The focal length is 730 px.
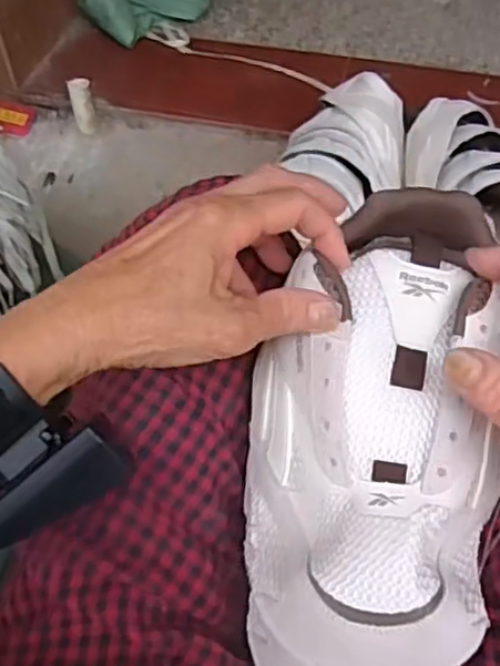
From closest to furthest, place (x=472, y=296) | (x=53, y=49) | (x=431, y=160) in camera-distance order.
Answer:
(x=472, y=296)
(x=431, y=160)
(x=53, y=49)

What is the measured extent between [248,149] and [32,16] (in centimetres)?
40.2

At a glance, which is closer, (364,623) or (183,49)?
(364,623)

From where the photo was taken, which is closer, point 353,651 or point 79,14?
point 353,651

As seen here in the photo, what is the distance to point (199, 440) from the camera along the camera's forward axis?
393mm

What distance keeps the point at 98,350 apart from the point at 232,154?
0.758 metres

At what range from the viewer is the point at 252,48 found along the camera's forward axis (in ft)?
3.771

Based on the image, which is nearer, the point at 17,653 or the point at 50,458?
the point at 50,458

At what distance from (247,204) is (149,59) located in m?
0.922

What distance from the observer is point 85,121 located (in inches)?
41.60

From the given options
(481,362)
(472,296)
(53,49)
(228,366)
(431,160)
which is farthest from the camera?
(53,49)

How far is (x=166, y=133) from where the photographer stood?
103.7 cm

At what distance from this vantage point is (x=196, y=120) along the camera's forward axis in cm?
104.4

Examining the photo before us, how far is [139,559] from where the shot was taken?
1.235 feet

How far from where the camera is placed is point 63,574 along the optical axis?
371 mm

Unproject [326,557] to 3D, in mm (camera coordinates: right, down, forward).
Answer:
(35, 101, 336)

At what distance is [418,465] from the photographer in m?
0.335

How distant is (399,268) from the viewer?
1.193 ft

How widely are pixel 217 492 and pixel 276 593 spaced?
0.074m

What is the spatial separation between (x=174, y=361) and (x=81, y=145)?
2.715 feet

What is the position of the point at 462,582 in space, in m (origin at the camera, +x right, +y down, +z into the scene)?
(0.099, 0.115, 0.346)

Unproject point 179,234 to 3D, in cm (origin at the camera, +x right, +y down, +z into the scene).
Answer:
(-3.1, -4.4, 32.2)

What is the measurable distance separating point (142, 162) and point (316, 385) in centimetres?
74.5
